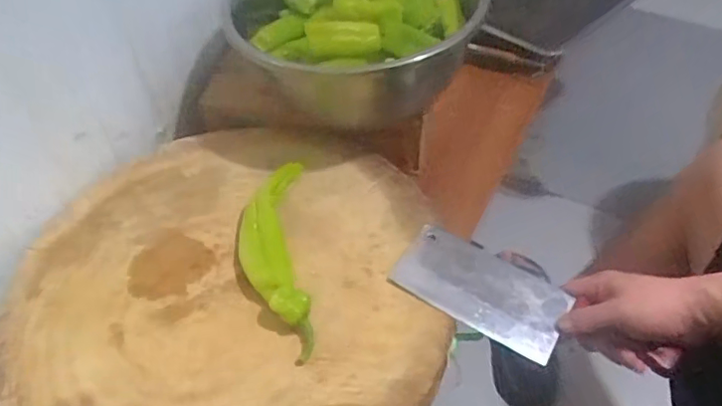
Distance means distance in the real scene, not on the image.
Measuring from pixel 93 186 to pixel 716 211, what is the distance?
713mm

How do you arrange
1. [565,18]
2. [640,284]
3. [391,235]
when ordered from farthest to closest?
[565,18] → [391,235] → [640,284]

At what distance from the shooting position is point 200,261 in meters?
0.60

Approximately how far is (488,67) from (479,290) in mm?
471

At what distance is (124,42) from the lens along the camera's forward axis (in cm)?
69.4

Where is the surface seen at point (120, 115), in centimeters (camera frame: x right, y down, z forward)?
(-29.6, -10.7, 68.4)

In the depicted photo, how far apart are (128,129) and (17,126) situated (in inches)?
5.69

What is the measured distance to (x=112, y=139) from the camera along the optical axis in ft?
2.21

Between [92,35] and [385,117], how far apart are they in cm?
35.2

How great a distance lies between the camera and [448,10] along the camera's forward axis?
0.76m

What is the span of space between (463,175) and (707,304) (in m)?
0.39

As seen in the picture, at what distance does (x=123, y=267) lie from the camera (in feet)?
1.93

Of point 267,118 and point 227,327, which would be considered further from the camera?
point 267,118

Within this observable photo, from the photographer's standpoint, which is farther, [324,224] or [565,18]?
[565,18]

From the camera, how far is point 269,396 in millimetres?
499

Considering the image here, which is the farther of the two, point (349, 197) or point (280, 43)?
point (280, 43)

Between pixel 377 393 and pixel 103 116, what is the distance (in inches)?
17.69

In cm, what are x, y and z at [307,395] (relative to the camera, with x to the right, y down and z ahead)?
(-4.8, 17.3, 49.8)

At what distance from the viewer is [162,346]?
0.54 m

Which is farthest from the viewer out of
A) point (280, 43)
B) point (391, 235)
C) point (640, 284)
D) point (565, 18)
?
point (565, 18)

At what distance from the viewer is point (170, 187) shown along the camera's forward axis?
0.67 metres

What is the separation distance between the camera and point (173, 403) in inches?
19.76

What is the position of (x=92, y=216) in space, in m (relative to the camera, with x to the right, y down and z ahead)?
(-0.307, 0.015, 0.636)
